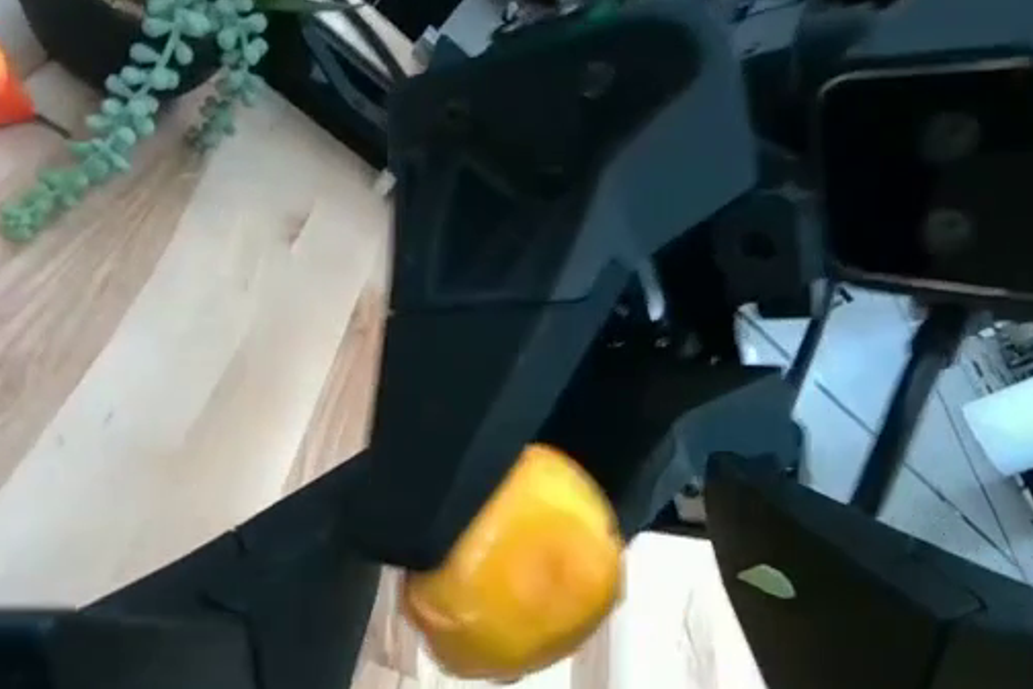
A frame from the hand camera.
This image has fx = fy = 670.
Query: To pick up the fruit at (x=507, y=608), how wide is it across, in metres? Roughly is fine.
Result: Somewhere near 0.02 metres.
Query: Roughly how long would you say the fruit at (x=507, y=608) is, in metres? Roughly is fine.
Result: 0.03 metres end to end.
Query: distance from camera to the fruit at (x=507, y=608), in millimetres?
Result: It's roughly 78 millimetres from the lens.
